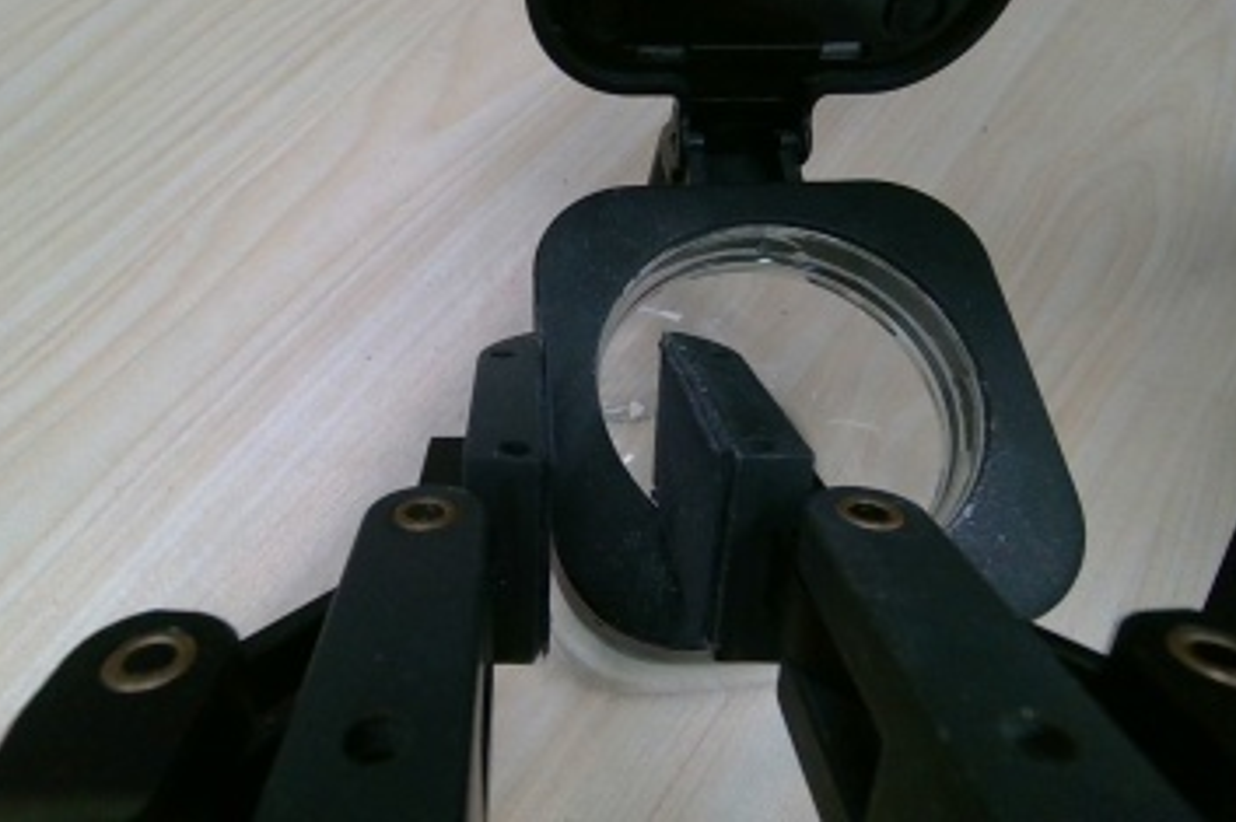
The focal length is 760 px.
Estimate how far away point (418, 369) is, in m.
0.203
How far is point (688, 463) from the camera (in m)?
0.088
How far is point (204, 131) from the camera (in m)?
0.234
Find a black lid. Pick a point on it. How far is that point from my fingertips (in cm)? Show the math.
Where the fingertips would meet: at (620, 416), depth ≈ 11.2 cm
Black lid: at (786, 43), depth ≈ 12.5 cm
Ahead = object depth − fingertip depth = 12.5 − 11.2 = 1.3 cm
Right of the fingertips ≈ 2.9 cm
Down from the fingertips ≈ -6.1 cm
Distance = √(ahead² + right² + down²) = √(1.3² + 2.9² + (-6.1)²) = 6.9 cm
